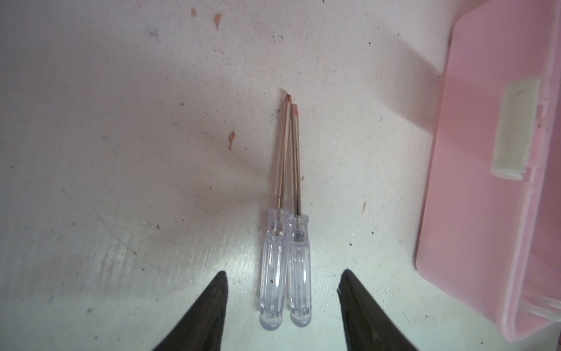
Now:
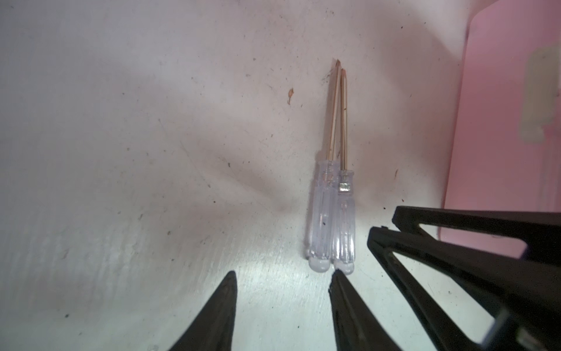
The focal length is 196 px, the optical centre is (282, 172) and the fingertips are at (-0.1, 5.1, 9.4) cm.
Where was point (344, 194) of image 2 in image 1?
[298, 242]
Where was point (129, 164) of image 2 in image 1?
[29, 245]
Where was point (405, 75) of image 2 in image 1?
[375, 97]
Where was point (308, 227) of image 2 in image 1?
[259, 278]
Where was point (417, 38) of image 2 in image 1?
[389, 53]
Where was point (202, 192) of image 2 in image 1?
[126, 261]
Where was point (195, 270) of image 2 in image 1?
[125, 343]
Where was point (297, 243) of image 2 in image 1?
[248, 297]
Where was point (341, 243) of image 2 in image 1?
[296, 292]
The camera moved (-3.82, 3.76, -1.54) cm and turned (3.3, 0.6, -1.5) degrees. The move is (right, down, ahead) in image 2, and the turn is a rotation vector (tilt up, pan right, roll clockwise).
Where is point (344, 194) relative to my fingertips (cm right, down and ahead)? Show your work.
In image 1: (298, 242)
Lens distortion: small
Corrected for the turn = (298, 242) rotated by (-3.3, -0.6, 1.5) degrees = (294, 255)
Parallax in y = 255 - 194 = 61 px
Pixels from centre = 255 - 172 = 83 px
Depth = (focal length * move down - pixels from centre * move ahead) / parallax = (196 * 3.76 - 83 * (-1.54)) / 61 = (736.96 - (-127.82)) / 61 = 864.78 / 61 = 14.2 cm
Right of the camera = (x - centre x) * depth / focal length = (344 - 282) * 14.2 / 196 = 4.5 cm
Down from the camera = (y - centre y) * depth / focal length = (194 - 172) * 14.2 / 196 = 1.6 cm
From the fingertips = (right, down, depth) - fingertips = (4.5, 1.6, 14.2) - (-0.1, 5.1, 9.4) = (4.6, -3.5, 4.8) cm
If I closed now, would that point be between the fingertips? no
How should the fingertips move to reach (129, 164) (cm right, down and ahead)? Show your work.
In image 1: (29, 245)
Lens distortion: small
Corrected for the turn = (29, 245) rotated by (-3.3, -0.6, 1.5) degrees = (15, 252)
Parallax in x = 15 - 129 = -114 px
Pixels from centre = 15 - 282 = -267 px
Depth = (focal length * move right - pixels from centre * move ahead) / parallax = (196 * (-3.82) - (-267) * (-1.54)) / (-114) = (-748.72 - 411.18) / (-114) = -1159.9 / (-114) = 10.2 cm
Right of the camera = (x - centre x) * depth / focal length = (129 - 282) * 10.2 / 196 = -8.0 cm
Down from the camera = (y - centre y) * depth / focal length = (164 - 172) * 10.2 / 196 = -0.4 cm
From the fingertips = (right, down, depth) - fingertips = (-8.0, -0.4, 10.2) - (-0.1, 5.1, 9.4) = (-7.9, -5.5, 0.8) cm
If I closed now, would that point be between the fingertips? no
